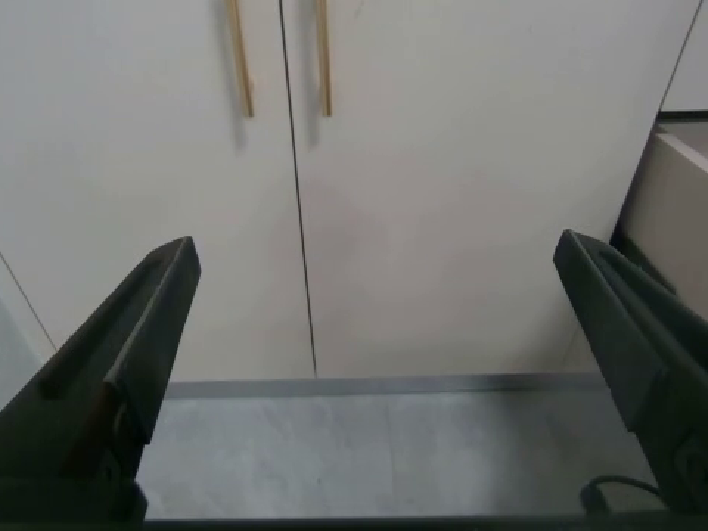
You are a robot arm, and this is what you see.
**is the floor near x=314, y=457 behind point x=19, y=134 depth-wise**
yes

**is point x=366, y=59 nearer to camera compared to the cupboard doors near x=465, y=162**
yes

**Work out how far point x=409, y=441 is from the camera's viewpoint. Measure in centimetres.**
Approximately 82.4 centimetres.

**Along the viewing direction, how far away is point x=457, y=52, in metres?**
Estimated at 0.495 metres.

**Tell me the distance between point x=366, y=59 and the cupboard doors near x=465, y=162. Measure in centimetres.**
My estimate is 16.7 centimetres.

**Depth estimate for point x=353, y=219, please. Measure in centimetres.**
Its depth is about 61.4 centimetres.

